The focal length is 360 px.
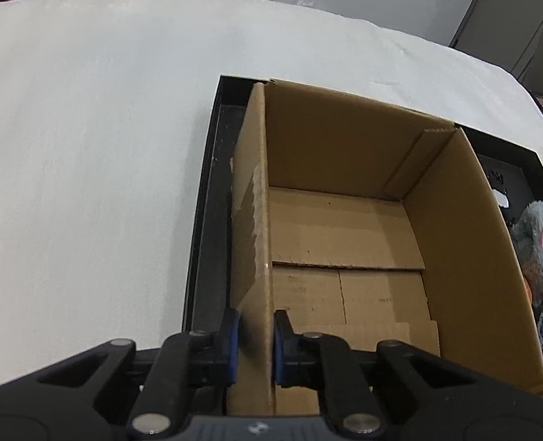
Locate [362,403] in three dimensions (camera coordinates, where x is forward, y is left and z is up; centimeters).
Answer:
(6.5, -1.9, -3.7)

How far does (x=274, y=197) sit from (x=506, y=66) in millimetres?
1455

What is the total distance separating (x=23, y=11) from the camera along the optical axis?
1.438 feet

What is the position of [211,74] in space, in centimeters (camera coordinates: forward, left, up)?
(39.0, 6.8, 16.9)

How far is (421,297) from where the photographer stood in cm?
24.8

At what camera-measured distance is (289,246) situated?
0.243 meters

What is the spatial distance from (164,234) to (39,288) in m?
0.100

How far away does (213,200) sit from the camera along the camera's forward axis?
0.274 meters

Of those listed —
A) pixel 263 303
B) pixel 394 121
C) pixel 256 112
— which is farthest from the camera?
pixel 394 121

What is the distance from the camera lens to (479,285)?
0.198m

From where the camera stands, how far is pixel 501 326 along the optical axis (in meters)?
0.173

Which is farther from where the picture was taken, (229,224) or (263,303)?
(229,224)

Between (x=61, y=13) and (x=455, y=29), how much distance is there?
1.736m

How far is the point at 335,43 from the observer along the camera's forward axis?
20.17 inches

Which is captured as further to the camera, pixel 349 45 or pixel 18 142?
pixel 349 45

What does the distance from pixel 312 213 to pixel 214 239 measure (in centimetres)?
7.3

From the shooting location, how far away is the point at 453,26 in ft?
4.753

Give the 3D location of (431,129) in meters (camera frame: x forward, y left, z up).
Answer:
(0.229, -0.112, 0.064)

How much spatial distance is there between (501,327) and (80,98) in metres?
0.414

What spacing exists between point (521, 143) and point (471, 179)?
38.5cm

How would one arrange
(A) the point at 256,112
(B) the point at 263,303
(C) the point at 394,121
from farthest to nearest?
(C) the point at 394,121
(A) the point at 256,112
(B) the point at 263,303

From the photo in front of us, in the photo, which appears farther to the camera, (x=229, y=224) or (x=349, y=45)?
(x=349, y=45)

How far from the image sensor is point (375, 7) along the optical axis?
139.0 centimetres
